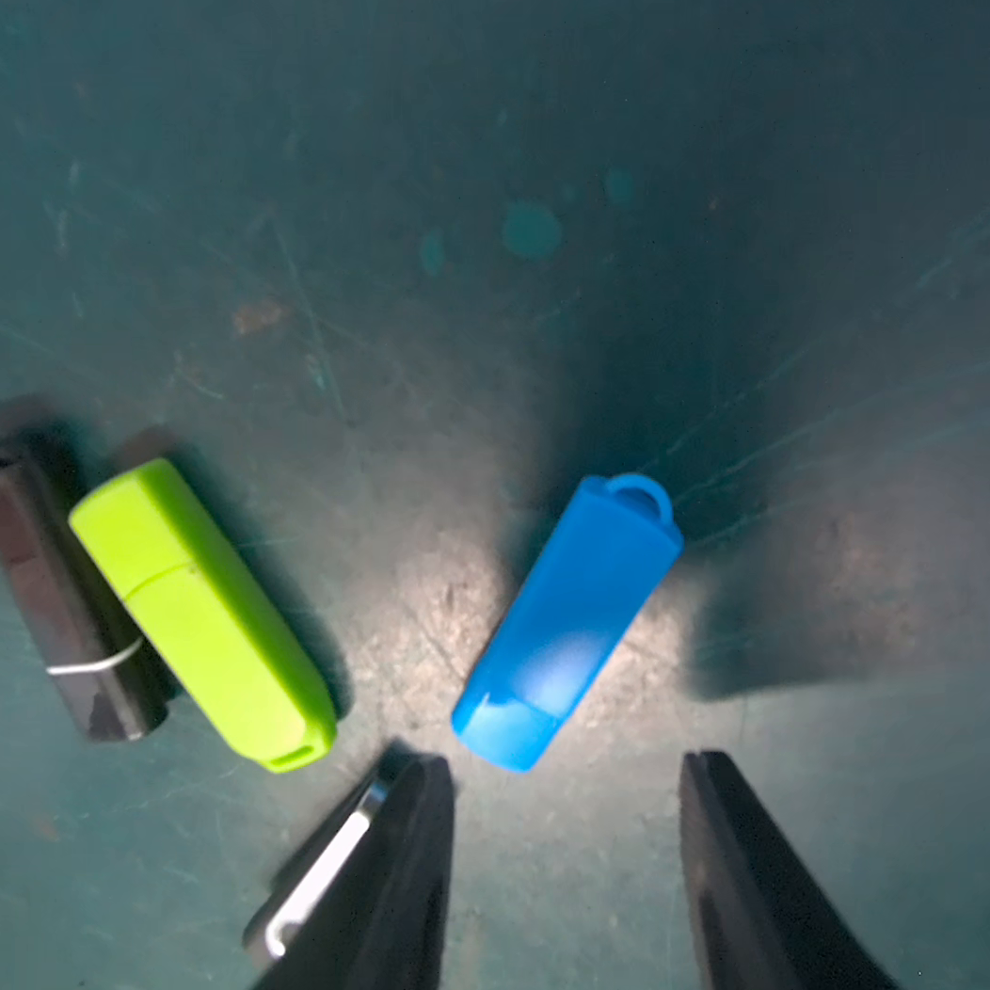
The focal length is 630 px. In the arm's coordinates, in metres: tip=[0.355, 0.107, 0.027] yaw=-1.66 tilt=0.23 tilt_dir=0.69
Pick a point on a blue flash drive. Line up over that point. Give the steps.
Blue flash drive: pixel (566, 622)
Going straight down, the gripper lands at: (566, 746)
Offset right in the picture ≈ -0.001 m
Offset up in the picture ≈ 0.023 m
Picture right, in the arm's axes = (cos(yaw), sin(yaw)) = (cos(-1.66), sin(-1.66)) = (-0.089, -0.996)
Picture up, in the arm's axes = (-sin(yaw), cos(yaw)) = (0.996, -0.089)
Move = offset right · picture right + offset up · picture up = -0.001 · (-0.089, -0.996) + 0.023 · (0.996, -0.089) = (0.023, -0.001) m
New position = tip + move = (0.355, 0.107) + (0.023, -0.001) = (0.378, 0.106) m
Length of the move = √(0.023² + (-0.001)²) = 0.023 m
Lined up already (within 0.02 m)? 0.023 ≥ 0.02, so no
